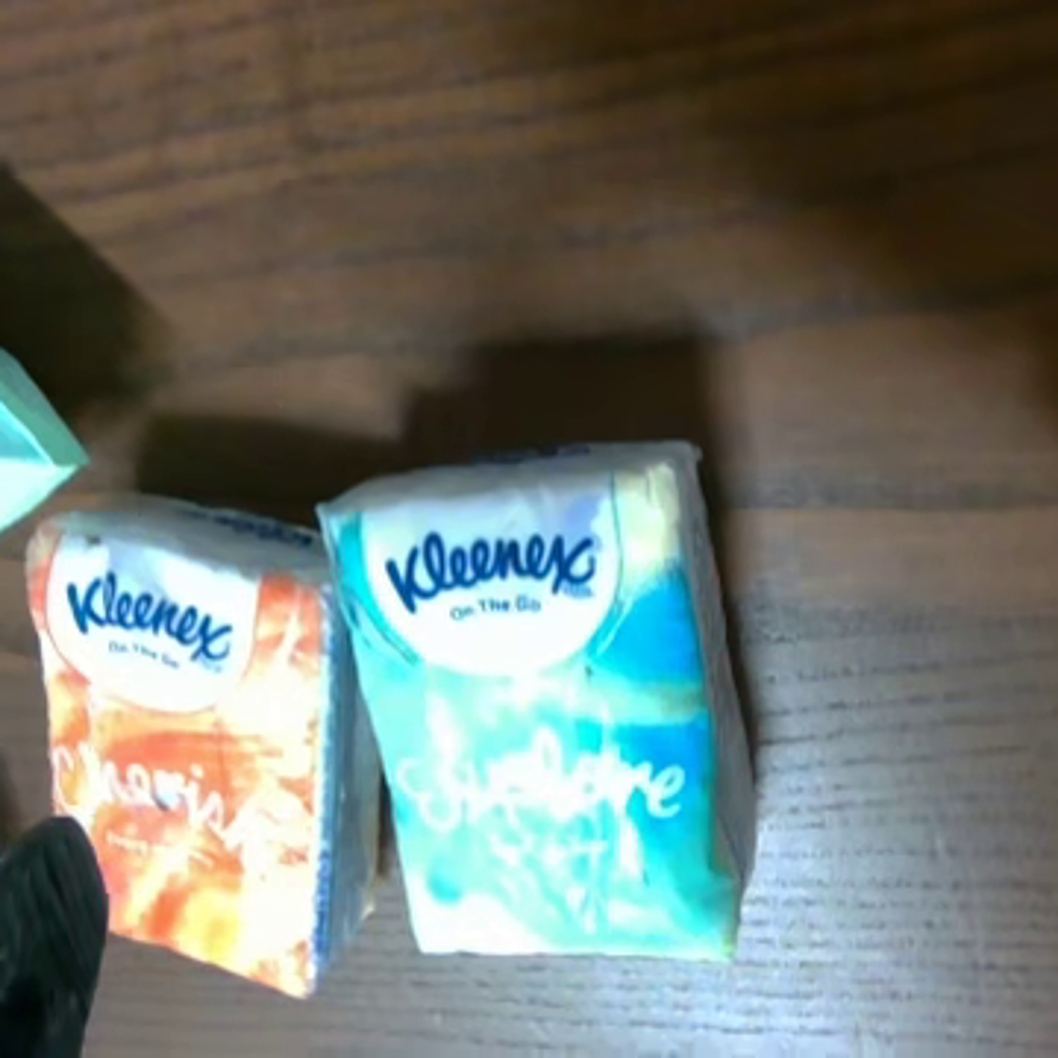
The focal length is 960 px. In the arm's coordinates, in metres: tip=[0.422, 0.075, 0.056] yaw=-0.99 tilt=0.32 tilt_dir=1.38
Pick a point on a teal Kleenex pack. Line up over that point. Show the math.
Teal Kleenex pack: pixel (553, 706)
Going straight down, the gripper lands at: (617, 734)
Error right in the image ~ -0.009 m
Error up in the image ~ 0.003 m
Image right, in the arm's axes = (cos(yaw), sin(yaw)) = (cos(-0.99), sin(-0.99)) = (0.549, -0.836)
Image up, in the arm's axes = (-sin(yaw), cos(yaw)) = (0.836, 0.549)
Move = error right * image right + error up * image up = -0.009 * (0.549, -0.836) + 0.003 * (0.836, 0.549) = (-0.002, 0.009) m
Goal = tip + move = (0.422, 0.075) + (-0.002, 0.009) = (0.420, 0.084) m
Length of the move = sqrt((-0.002)**2 + 0.009**2) = 0.009 m
Lined up before the move (within 0.02 m)? 0.009 < 0.02, so yes
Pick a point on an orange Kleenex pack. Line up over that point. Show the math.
Orange Kleenex pack: pixel (186, 733)
Going straight down, the gripper lands at: (617, 734)
Error right in the image ~ -0.066 m
Error up in the image ~ -0.008 m
Image right, in the arm's axes = (cos(yaw), sin(yaw)) = (cos(-0.99), sin(-0.99)) = (0.549, -0.836)
Image up, in the arm's axes = (-sin(yaw), cos(yaw)) = (0.836, 0.549)
Move = error right * image right + error up * image up = -0.066 * (0.549, -0.836) + (-0.008) * (0.836, 0.549) = (-0.043, 0.051) m
Goal = tip + move = (0.422, 0.075) + (-0.043, 0.051) = (0.379, 0.126) m
Length of the move = sqrt((-0.043)**2 + 0.051**2) = 0.067 m
Lined up before the move (within 0.02 m)? 0.067 >= 0.02, so no
